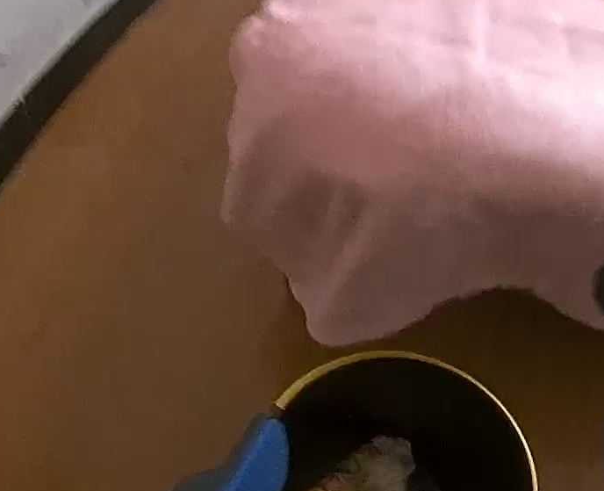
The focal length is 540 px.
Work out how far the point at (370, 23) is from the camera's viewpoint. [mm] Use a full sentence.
The point at (370, 23) sits 431 mm from the camera.
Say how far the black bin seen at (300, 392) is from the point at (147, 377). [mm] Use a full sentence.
The estimated distance from the point at (147, 377) to the black bin seen at (300, 392) is 335 mm.
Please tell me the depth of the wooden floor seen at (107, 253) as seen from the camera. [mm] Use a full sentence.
The estimated depth of the wooden floor seen at (107, 253) from the camera is 806 mm.
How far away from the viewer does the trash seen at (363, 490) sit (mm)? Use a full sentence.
The trash seen at (363, 490) is at a depth of 538 mm.
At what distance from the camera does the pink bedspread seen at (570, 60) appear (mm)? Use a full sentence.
In this image, the depth of the pink bedspread seen at (570, 60) is roughly 440 mm.
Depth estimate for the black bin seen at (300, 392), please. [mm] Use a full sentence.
In camera coordinates, the black bin seen at (300, 392) has a depth of 446 mm.
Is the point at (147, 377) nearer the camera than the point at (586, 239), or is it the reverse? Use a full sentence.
Between the point at (586, 239) and the point at (147, 377), the nearer to the camera turns out to be the point at (586, 239).
